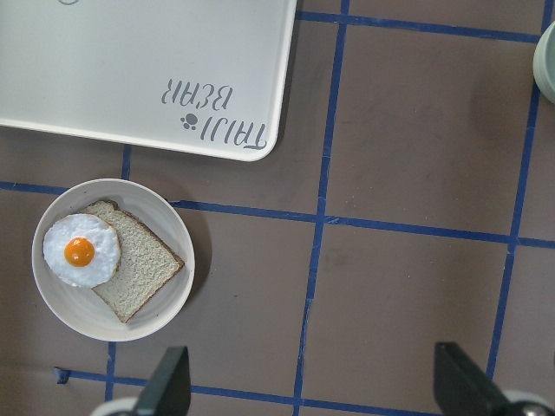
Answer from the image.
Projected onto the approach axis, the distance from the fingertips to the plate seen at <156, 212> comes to 337 mm.
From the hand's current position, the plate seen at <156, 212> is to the left.
